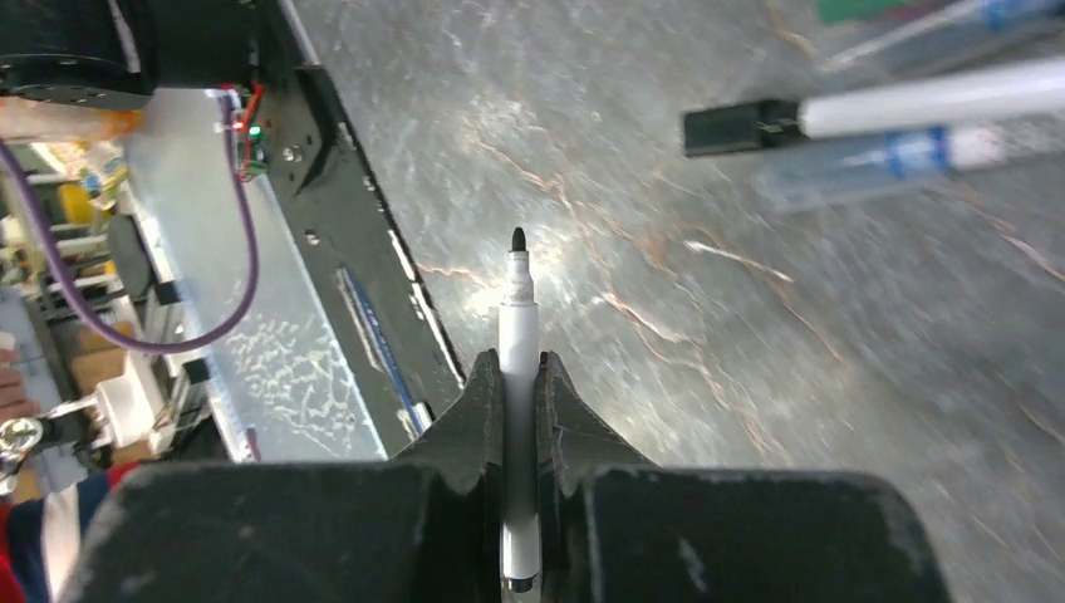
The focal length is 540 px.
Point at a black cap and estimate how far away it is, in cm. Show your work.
Pixel: (752, 126)
Edges: (683, 136), (796, 120)
Size in the image = √((796 - 683)² + (136 - 120)²) = 114 px
Actual size ≈ 2.9 cm
Distance = focal length · actual size / size in the image = 540 · 2.9 / 114 = 13.7 cm
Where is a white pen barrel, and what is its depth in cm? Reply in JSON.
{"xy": [996, 93], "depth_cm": 10.4}
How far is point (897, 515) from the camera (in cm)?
3.3
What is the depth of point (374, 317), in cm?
33.3
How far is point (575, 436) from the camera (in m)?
0.087
